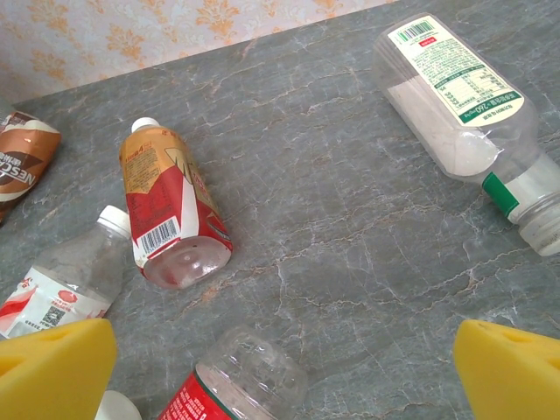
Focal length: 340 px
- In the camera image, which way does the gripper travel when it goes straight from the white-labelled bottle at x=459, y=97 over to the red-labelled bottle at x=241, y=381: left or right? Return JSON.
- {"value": "left"}
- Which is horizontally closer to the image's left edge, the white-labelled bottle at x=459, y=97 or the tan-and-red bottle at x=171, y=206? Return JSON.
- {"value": "the tan-and-red bottle"}
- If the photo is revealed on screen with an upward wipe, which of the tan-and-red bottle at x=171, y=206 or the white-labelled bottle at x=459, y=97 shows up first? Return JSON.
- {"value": "the tan-and-red bottle"}
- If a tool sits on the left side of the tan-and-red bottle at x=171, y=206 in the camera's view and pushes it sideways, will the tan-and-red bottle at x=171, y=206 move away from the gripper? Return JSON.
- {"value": "no"}
